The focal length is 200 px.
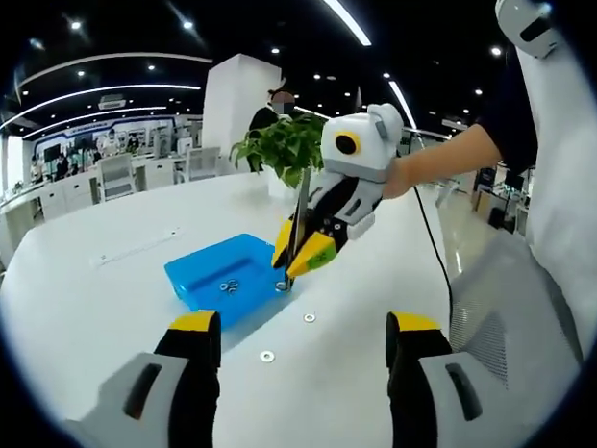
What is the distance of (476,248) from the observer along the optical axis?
92.05 inches

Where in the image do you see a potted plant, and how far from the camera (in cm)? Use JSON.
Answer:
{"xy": [283, 145], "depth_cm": 64.1}

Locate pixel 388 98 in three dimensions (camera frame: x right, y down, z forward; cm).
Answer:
(220.0, -307.5, 392.2)

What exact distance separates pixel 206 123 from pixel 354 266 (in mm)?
3885

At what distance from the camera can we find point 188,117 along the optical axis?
480.1 centimetres

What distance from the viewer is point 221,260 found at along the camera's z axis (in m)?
0.328

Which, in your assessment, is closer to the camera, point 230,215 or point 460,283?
point 460,283

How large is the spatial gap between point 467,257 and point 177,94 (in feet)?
23.311

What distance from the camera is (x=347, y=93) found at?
165.27 inches

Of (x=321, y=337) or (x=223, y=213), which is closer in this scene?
(x=321, y=337)

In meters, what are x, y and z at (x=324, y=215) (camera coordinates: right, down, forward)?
(0.027, -0.009, 0.210)

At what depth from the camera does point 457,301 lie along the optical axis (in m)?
0.286

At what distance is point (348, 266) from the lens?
382 millimetres

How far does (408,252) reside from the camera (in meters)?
0.449

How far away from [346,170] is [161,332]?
30.4 centimetres

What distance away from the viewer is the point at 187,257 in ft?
0.898

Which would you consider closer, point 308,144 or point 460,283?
point 460,283

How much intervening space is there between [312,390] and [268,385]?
0.045 meters
